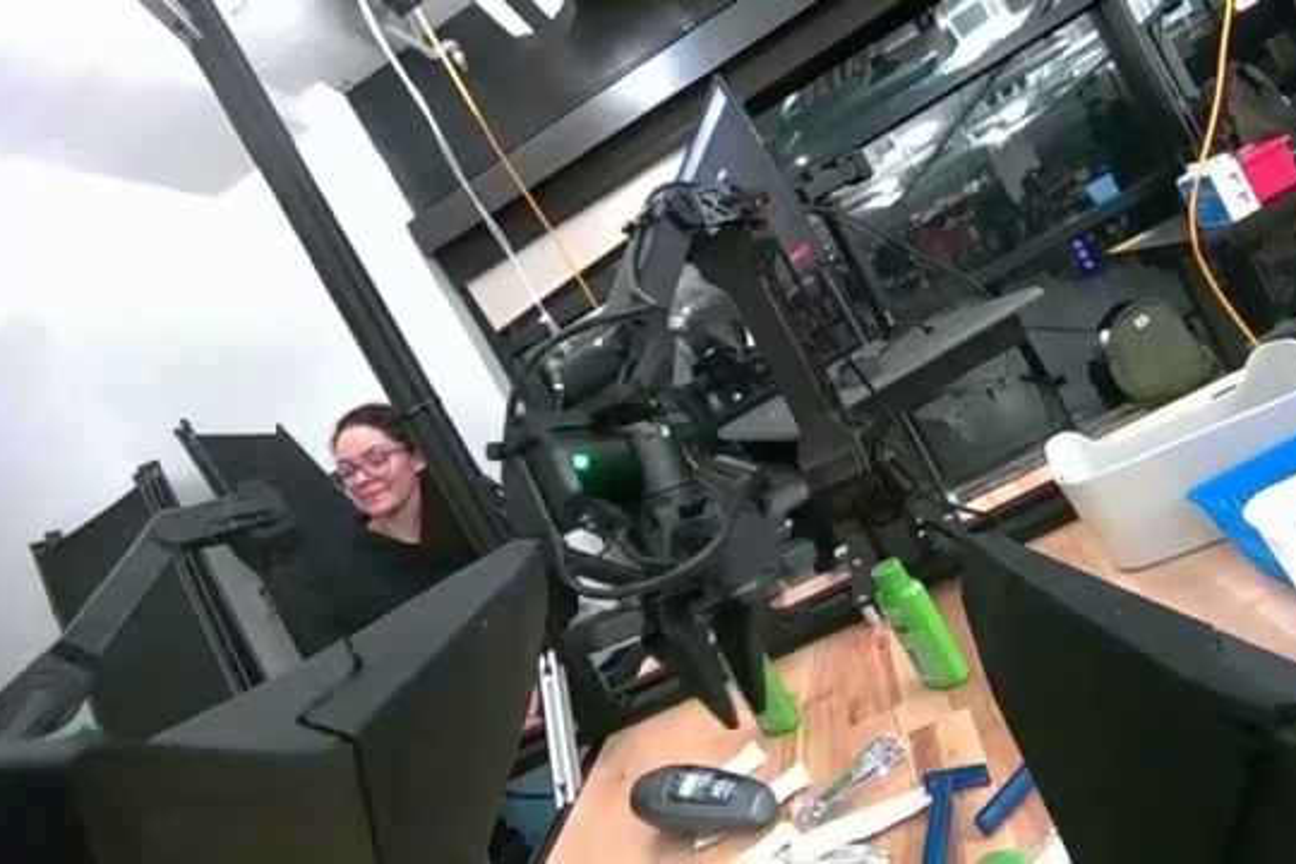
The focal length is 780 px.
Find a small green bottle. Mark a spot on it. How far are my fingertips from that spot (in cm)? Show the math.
Where the fingertips would meet: pixel (773, 566), depth ≈ 10.9 cm
Small green bottle: pixel (906, 603), depth ≈ 54.6 cm
Forward = object depth - fingertip depth = 54.6 - 10.9 = 43.7 cm
Right of the fingertips ≈ 13.5 cm
Down from the fingertips ≈ 10.0 cm
Total distance = sqrt(forward^2 + right^2 + down^2) = sqrt(43.7^2 + 13.5^2 + 10.0^2) = 46.8 cm
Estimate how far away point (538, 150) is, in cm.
354.3
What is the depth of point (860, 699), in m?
0.609
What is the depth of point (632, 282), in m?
0.584
